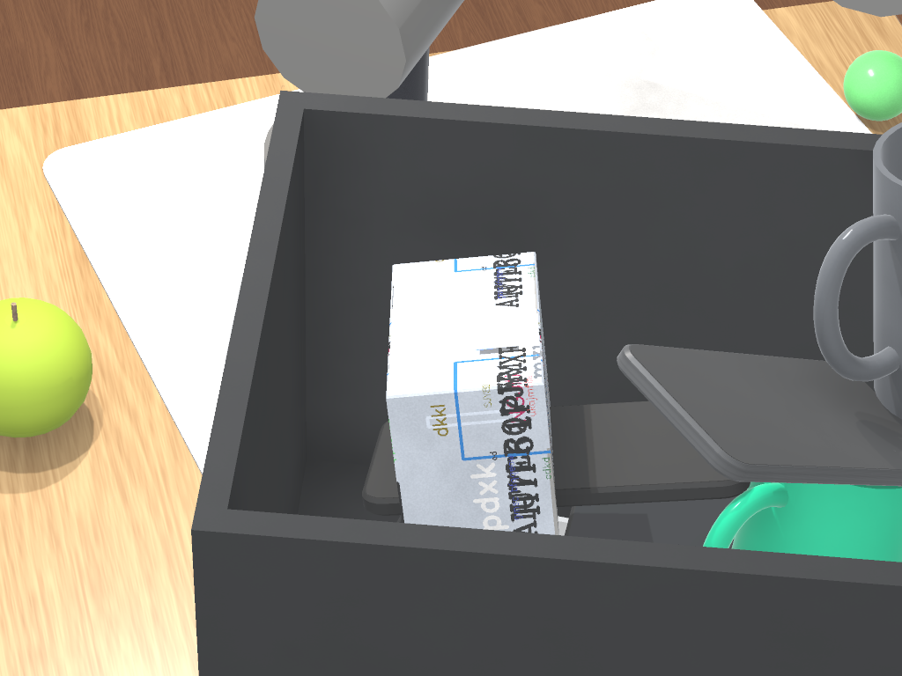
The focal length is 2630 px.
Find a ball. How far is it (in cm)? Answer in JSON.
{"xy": [875, 85], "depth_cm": 146.7}
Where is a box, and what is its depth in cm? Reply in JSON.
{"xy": [470, 395], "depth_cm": 103.2}
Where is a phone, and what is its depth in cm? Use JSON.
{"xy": [770, 415], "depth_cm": 101.9}
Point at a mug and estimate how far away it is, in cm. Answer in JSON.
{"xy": [884, 282], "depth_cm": 106.2}
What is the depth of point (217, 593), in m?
0.975
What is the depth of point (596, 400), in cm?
123.8
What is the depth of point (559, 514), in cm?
126.0
